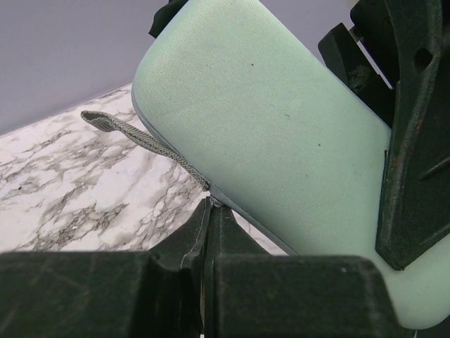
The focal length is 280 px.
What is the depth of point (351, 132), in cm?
11.5
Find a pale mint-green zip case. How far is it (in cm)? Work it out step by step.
Pixel: (286, 148)
Opposite edges: (254, 224), (367, 108)
Size in the image = sqrt((367 - 254)**2 + (224 - 108)**2) = 162 px
Physical size ~ 7.0 cm
Distance = focal length * physical size / size in the image = 280 * 7.0 / 162 = 12.1 cm
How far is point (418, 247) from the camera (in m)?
0.106
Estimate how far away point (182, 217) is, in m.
0.483
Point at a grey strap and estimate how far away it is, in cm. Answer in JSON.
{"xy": [150, 144], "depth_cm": 13.0}
